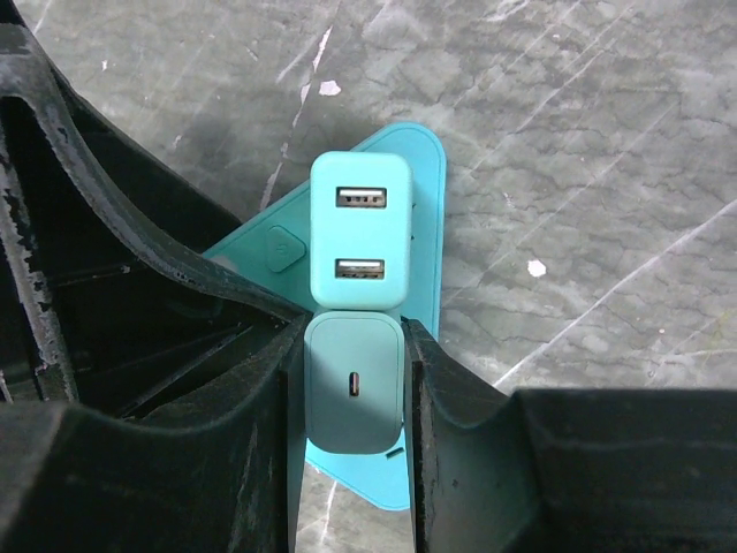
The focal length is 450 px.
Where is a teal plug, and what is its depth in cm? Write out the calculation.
Location: (359, 189)
Edges: (361, 152), (361, 309)
Size in pixels = 309 - 152 = 157 px
True size ≈ 3.9 cm
Depth = focal length · true size / size in pixels = 450 · 3.9 / 157 = 11.2 cm
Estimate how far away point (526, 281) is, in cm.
18.6
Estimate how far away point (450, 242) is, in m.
0.19
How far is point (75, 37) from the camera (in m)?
0.20
